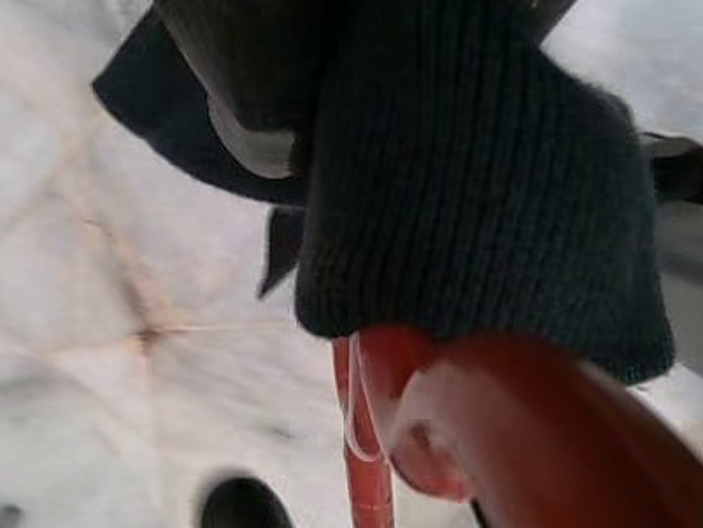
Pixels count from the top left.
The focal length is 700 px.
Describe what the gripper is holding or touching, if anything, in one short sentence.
The gripper appears to be touching a dark ribbed knit fabric.
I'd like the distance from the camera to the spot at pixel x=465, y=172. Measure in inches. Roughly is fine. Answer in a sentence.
The camera is 2 inches from the spot at pixel x=465, y=172.
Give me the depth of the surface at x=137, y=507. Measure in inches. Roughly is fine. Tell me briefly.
Maybe 38 inches.
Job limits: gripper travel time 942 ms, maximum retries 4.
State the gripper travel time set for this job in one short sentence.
The gripper travel time is set to 942 ms.
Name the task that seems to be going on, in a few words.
Handling a dark knit garment
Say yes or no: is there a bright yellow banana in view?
No, there isn't.
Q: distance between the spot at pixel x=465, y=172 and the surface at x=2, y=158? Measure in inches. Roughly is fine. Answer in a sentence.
They're about 34 inches apart.
